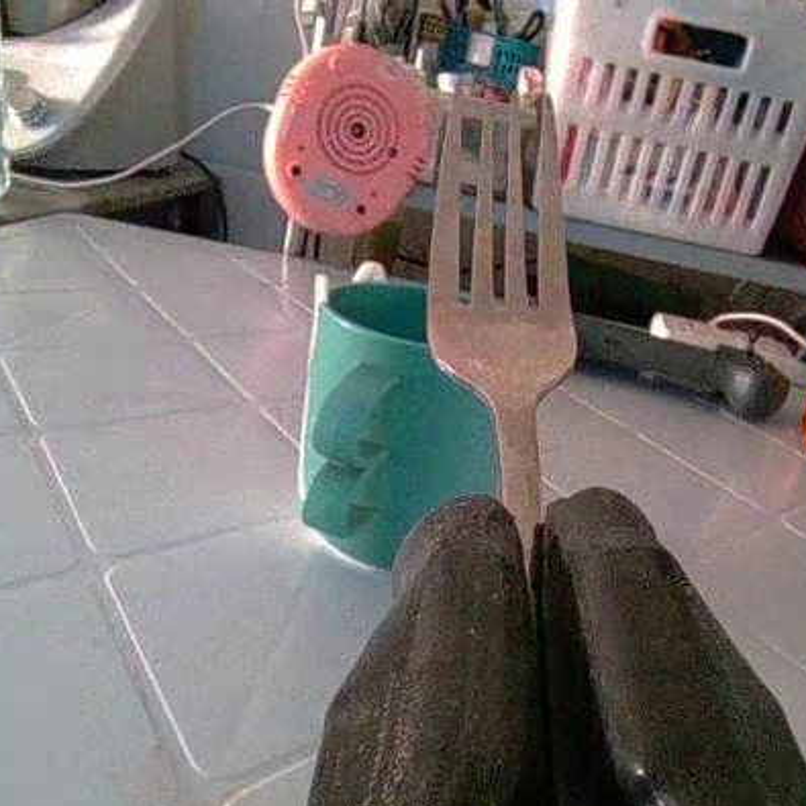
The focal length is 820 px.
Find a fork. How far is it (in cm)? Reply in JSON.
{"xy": [505, 345], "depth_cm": 12.7}
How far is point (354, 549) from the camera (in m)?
0.30
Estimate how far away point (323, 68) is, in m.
0.66
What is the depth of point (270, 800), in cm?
20.6
